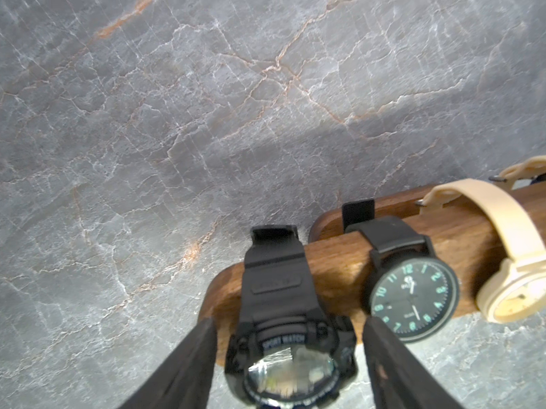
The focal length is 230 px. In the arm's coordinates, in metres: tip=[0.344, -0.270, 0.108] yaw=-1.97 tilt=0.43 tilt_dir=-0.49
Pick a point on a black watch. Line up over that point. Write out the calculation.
Black watch: pixel (291, 362)
Going straight down, the gripper lands at: (286, 331)
Gap right in the image ≈ 0.001 m
Gap up in the image ≈ -0.003 m
Image right, in the arm's axes = (cos(yaw), sin(yaw)) = (cos(-1.97), sin(-1.97)) = (-0.389, -0.921)
Image up, in the arm's axes = (-sin(yaw), cos(yaw)) = (0.921, -0.389)
Move = gap right × image right + gap up × image up = 0.001 × (-0.389, -0.921) + (-0.003) × (0.921, -0.389) = (-0.003, 0.000) m
New position = tip + move = (0.344, -0.270) + (-0.003, 0.000) = (0.341, -0.270) m
Length of the move = √((-0.003)² + 0.000²) = 0.003 m
Lined up already (within 0.02 m)? 0.003 < 0.02, so yes
